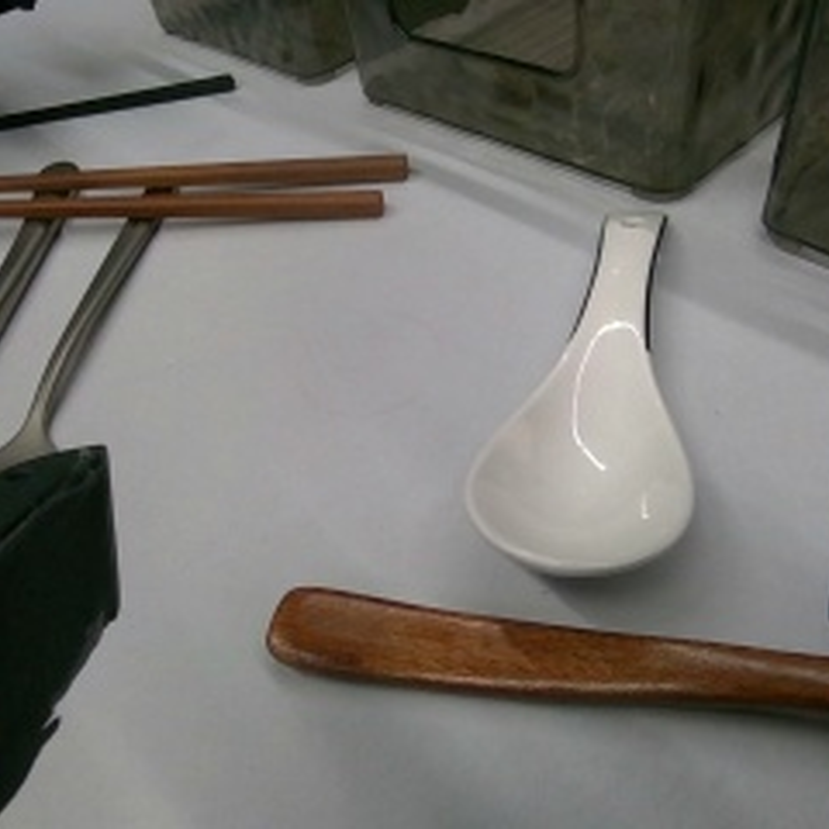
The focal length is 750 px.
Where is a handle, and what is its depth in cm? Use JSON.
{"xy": [343, 633], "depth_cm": 14.2}
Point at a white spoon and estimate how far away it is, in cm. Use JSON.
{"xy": [578, 474], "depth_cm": 15.0}
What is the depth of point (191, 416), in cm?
19.9
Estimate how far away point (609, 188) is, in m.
0.23
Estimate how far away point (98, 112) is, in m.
0.35
